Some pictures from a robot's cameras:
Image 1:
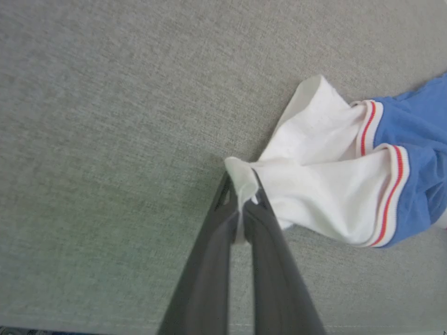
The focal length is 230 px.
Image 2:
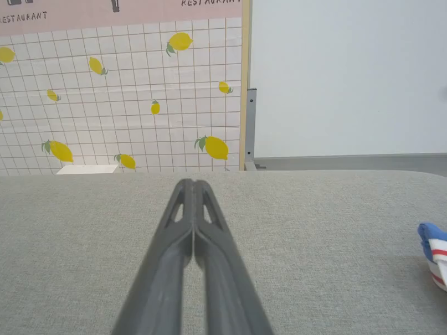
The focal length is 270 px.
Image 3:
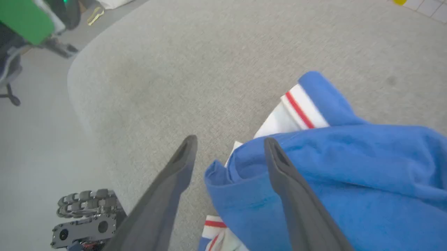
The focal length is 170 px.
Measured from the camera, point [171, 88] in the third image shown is 0.233 meters away.
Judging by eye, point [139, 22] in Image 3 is 0.330 meters from the camera.
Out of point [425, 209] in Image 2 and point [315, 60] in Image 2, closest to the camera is point [425, 209] in Image 2.
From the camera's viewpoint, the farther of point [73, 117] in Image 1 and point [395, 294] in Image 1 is point [395, 294] in Image 1.
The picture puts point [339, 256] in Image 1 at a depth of 0.167 meters.
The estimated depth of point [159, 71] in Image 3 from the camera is 0.253 meters.
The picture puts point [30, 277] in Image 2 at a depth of 0.240 meters.
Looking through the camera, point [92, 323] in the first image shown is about 0.106 meters away.
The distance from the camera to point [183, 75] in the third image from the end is 0.111 meters.
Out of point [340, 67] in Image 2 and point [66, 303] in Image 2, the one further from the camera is point [340, 67] in Image 2.
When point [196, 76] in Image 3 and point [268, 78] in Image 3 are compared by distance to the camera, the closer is point [268, 78] in Image 3.
